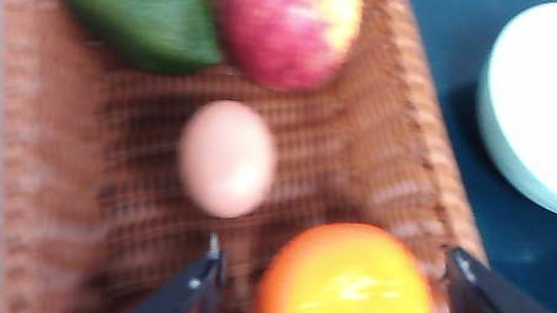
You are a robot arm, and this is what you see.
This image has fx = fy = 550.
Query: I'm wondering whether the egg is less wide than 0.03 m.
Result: No.
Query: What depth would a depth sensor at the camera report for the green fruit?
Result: Approx. 0.265 m.
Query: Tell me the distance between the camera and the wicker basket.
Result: Approx. 0.218 m.
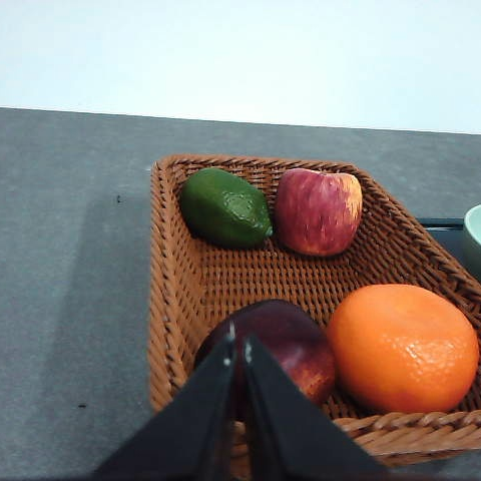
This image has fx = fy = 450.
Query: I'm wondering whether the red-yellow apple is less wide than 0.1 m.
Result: Yes.
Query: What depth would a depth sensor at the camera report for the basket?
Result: Approx. 0.227 m.
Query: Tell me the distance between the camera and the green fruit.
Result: Approx. 0.349 m.
